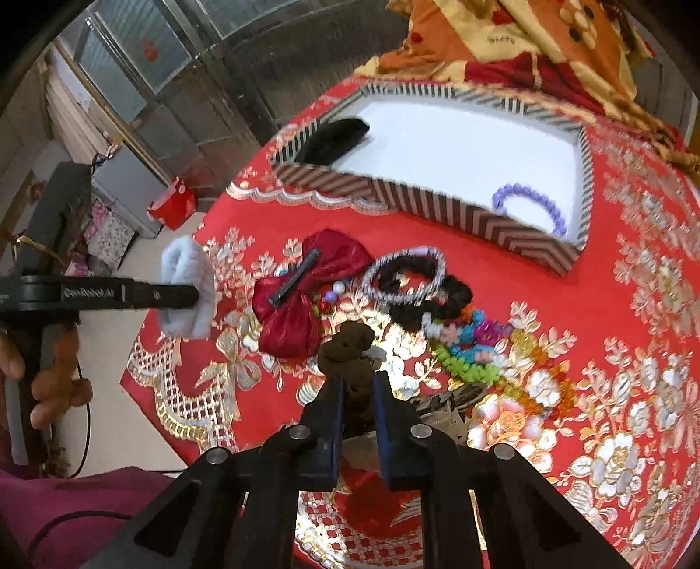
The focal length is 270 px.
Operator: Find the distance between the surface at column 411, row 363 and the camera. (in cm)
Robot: 17.5 centimeters
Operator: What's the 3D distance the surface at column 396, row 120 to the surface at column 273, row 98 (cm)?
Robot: 93.1 centimeters
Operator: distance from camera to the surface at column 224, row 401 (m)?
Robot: 0.205 meters
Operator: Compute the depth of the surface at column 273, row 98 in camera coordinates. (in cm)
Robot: 84.9 centimeters
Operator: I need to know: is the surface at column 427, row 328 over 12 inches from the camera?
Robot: no
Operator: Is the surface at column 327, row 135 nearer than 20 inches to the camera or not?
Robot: yes
